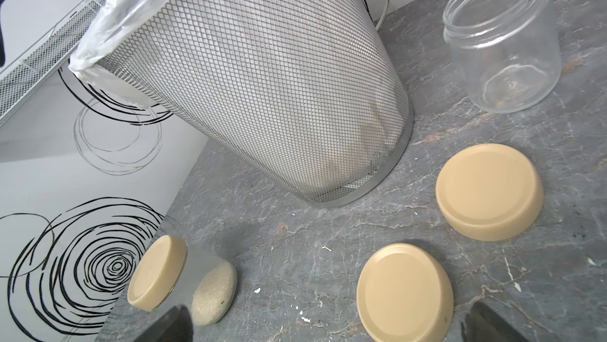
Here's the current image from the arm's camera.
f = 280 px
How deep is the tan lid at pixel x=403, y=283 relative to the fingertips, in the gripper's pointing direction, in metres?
0.112 m
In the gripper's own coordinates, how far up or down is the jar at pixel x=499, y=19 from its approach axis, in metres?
up by 0.079 m
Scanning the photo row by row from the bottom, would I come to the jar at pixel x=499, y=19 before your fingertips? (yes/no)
no
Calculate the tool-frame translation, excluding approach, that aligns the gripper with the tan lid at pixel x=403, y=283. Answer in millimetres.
right by 63 mm, then down by 113 mm
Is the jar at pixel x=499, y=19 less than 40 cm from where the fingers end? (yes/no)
yes
